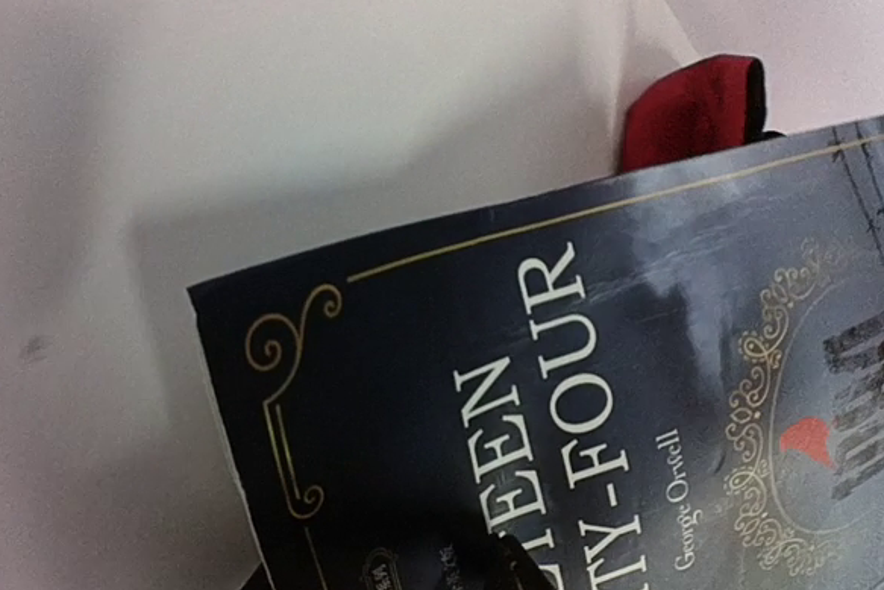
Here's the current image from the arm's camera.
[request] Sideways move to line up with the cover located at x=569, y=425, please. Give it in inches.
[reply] Something like 1.2 inches to the right.
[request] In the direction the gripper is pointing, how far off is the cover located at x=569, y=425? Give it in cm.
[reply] 1.0 centimetres along the approach axis.
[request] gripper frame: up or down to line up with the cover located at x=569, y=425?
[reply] You'd move up.
